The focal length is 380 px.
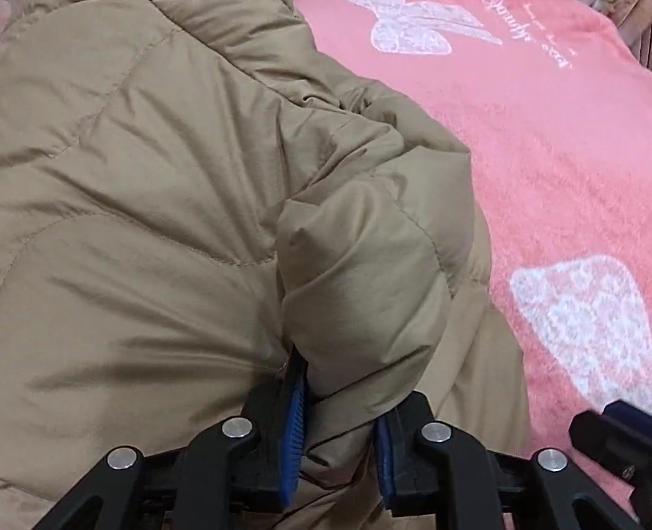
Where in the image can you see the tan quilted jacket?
[138,202]

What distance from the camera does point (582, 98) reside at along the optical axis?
14.13 inches

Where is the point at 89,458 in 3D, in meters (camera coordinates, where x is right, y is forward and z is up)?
(-0.078, 0.095, -0.063)

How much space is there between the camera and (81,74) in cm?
13.5

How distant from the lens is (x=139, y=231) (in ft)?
0.43

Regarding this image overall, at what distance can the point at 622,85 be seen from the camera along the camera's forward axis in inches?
15.81

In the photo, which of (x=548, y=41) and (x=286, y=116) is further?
(x=548, y=41)

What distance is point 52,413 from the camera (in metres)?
0.10

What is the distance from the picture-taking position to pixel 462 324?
14.1 centimetres

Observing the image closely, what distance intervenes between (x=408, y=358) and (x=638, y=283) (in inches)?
9.16

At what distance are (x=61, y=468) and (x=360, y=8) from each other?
61.8 centimetres

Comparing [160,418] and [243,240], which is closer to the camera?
[160,418]

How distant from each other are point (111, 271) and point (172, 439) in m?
0.06

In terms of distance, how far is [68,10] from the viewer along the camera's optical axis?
5.29 inches

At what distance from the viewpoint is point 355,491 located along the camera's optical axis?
102 millimetres

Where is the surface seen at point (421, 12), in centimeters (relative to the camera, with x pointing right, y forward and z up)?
(14.5, 48.2, 38.8)

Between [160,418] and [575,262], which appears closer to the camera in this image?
[160,418]
